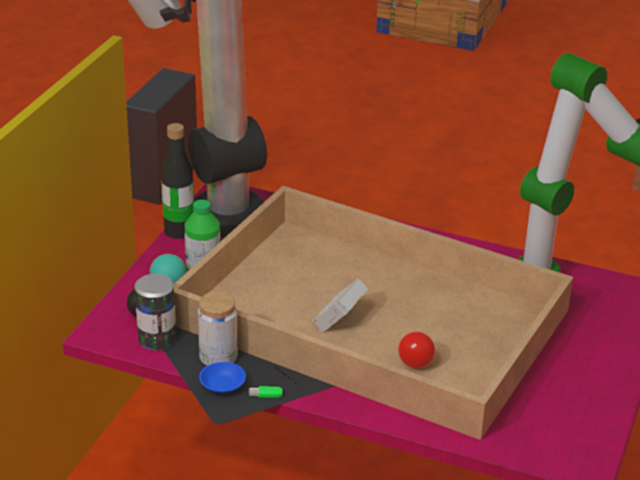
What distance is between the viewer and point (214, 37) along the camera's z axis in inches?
98.72

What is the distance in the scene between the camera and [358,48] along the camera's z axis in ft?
15.70

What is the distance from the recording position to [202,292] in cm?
251.7

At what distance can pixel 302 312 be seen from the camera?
2498 millimetres

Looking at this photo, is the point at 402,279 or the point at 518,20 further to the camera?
the point at 518,20

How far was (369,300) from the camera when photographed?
253.3cm

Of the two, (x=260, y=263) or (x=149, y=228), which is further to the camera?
(x=149, y=228)

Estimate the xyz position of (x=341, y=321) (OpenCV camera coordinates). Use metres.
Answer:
(0.038, 0.145, 2.479)

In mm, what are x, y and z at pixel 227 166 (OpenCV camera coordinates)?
(-174, -138, 2616)

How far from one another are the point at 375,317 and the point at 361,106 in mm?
2032

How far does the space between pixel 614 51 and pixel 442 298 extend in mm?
2522

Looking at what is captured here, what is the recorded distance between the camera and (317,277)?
8.493 feet

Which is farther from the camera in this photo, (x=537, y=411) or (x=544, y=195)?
(x=544, y=195)

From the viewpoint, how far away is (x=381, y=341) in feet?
7.99

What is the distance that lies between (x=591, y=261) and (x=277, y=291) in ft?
4.76

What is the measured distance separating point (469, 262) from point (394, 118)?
1864 mm

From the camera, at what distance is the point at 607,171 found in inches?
163.13
